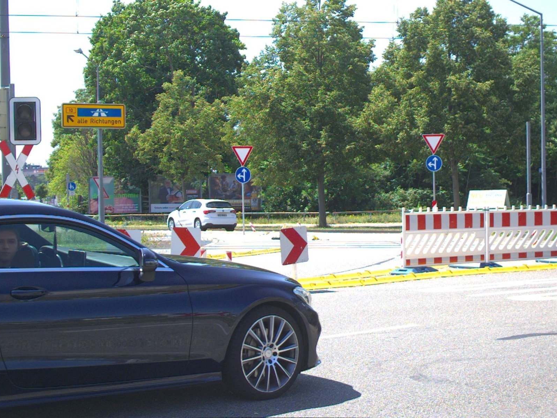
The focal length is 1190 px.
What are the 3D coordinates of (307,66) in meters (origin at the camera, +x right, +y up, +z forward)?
(1.48, 7.12, 59.98)

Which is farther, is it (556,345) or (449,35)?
(449,35)

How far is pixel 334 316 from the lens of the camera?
43.9 feet

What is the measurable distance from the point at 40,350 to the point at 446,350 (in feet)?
15.7

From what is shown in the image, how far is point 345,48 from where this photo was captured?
62.2 meters

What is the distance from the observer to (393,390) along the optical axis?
874cm

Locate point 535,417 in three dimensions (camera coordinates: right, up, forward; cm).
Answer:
(166, -134, 773)

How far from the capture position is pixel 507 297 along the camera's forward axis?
52.0 feet

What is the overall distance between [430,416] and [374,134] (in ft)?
170

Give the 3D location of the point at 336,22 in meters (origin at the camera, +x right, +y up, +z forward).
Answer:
(2.97, 9.55, 61.55)

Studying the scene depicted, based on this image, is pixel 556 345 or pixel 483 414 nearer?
pixel 483 414

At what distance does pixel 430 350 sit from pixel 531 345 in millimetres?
1080

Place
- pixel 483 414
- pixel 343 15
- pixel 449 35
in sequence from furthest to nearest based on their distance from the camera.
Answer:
pixel 343 15
pixel 449 35
pixel 483 414

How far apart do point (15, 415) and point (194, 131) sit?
196 feet

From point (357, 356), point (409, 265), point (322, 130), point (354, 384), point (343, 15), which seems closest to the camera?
point (354, 384)

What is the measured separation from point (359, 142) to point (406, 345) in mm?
48542

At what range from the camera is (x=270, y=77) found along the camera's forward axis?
197 ft

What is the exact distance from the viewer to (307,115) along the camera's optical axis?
198 feet

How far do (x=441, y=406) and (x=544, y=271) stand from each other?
514 inches

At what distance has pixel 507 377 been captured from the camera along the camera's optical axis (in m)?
9.28

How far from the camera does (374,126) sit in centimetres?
5676

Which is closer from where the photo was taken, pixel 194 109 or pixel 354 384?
pixel 354 384

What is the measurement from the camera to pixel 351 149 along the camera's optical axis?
59792 millimetres
